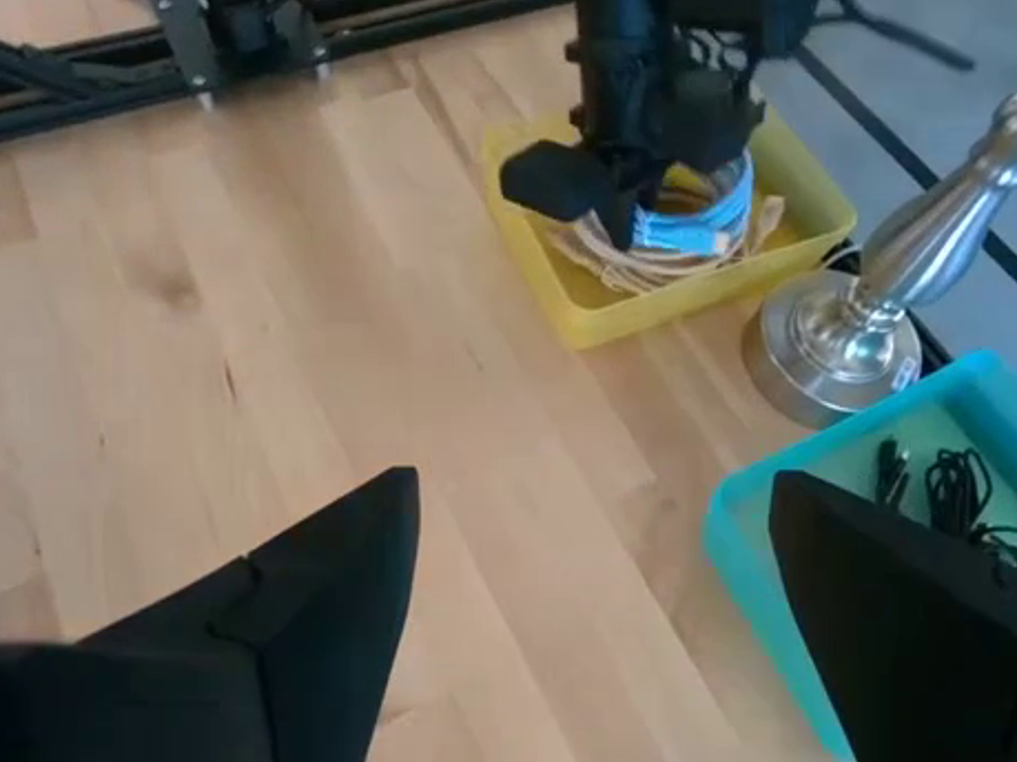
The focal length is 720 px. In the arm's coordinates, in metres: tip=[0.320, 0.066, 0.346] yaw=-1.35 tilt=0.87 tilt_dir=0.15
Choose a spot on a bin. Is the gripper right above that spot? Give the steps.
Bin: pixel (561, 304)
Spot straight below the gripper: (502, 707)
Gap right in the picture ≈ 0.035 m
Gap up in the picture ≈ 0.267 m
Picture right, in the arm's axes = (cos(yaw), sin(yaw)) = (cos(-1.35), sin(-1.35)) = (0.219, -0.976)
Picture up, in the arm's axes = (-sin(yaw), cos(yaw)) = (0.976, 0.219)
Move = gap right × picture right + gap up × picture up = 0.035 × (0.219, -0.976) + 0.267 × (0.976, 0.219) = (0.268, 0.024) m
Target = tip + move = (0.320, 0.066) + (0.268, 0.024) = (0.588, 0.090) m
Length of the move = √(0.268² + 0.024²) = 0.269 m
Lined up (within 0.02 m)? 0.269 ≥ 0.02, so no
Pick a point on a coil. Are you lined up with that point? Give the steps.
Coil: pixel (699, 220)
Spot straight below the gripper: (502, 707)
Gap right in the picture ≈ 0.130 m
Gap up in the picture ≈ 0.314 m
Picture right, in the arm's axes = (cos(yaw), sin(yaw)) = (cos(-1.35), sin(-1.35)) = (0.219, -0.976)
Picture up, in the arm's axes = (-sin(yaw), cos(yaw)) = (0.976, 0.219)
Move = gap right × picture right + gap up × picture up = 0.130 × (0.219, -0.976) + 0.314 × (0.976, 0.219) = (0.335, -0.058) m
Target = tip + move = (0.320, 0.066) + (0.335, -0.058) = (0.655, 0.008) m
Length of the move = √(0.335² + (-0.058)²) = 0.340 m
Lined up (within 0.02 m)? 0.340 ≥ 0.02, so no
